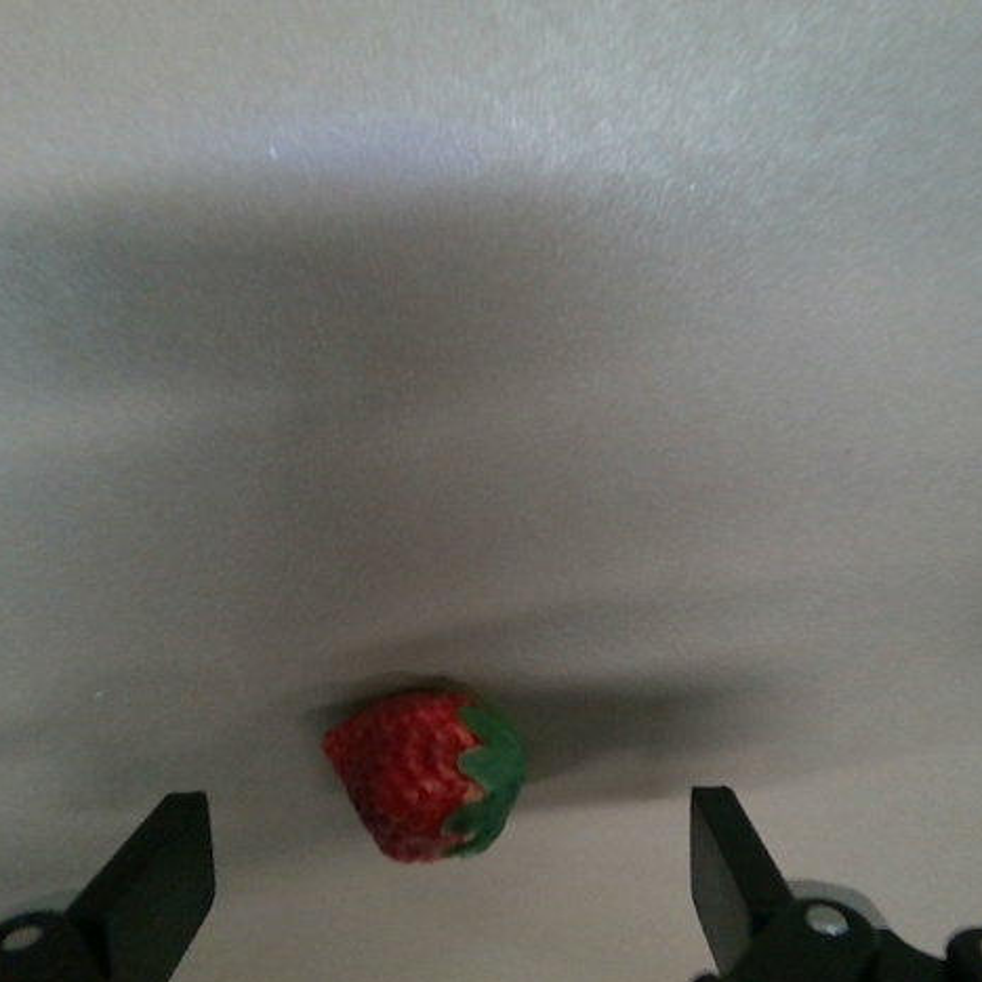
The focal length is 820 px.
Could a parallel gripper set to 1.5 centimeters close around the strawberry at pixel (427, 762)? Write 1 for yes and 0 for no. 0
